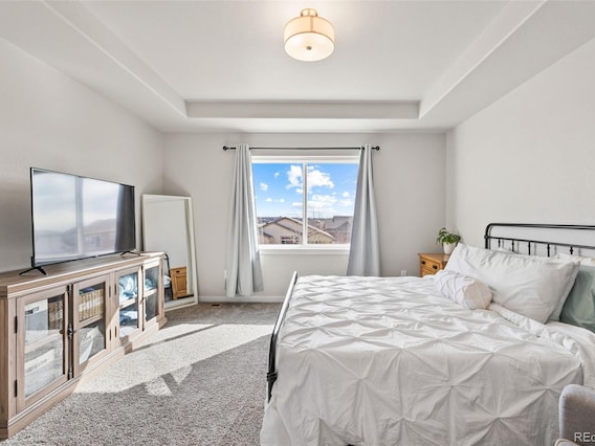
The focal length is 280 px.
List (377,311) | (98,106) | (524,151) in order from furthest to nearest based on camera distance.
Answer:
(98,106)
(524,151)
(377,311)

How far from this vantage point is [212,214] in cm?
427

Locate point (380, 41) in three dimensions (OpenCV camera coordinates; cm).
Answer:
(68, -147, 228)

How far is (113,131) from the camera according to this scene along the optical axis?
10.5ft

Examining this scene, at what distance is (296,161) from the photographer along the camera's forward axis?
4.28m

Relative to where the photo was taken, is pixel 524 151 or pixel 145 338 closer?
pixel 524 151

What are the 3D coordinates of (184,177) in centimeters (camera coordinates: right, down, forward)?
(-166, -67, 427)

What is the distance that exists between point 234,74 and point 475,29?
83.4 inches

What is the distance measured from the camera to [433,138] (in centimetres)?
409

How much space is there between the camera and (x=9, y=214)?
213cm

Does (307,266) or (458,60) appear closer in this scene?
(458,60)

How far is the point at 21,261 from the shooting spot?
2.20 metres

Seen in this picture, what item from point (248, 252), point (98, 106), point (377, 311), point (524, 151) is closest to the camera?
point (377, 311)

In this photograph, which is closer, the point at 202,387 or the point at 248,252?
the point at 202,387

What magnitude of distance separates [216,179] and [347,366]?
3.52m

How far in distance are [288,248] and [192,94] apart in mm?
2353

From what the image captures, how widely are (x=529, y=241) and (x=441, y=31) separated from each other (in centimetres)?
189

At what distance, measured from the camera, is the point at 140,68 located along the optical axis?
265cm

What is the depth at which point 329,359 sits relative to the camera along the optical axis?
133 cm

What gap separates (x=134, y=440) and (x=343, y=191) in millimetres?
3564

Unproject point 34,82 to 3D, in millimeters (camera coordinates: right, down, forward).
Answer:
(-2039, -1093, 2284)

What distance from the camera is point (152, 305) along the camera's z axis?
3262 mm

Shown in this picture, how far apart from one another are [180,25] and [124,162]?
185 centimetres
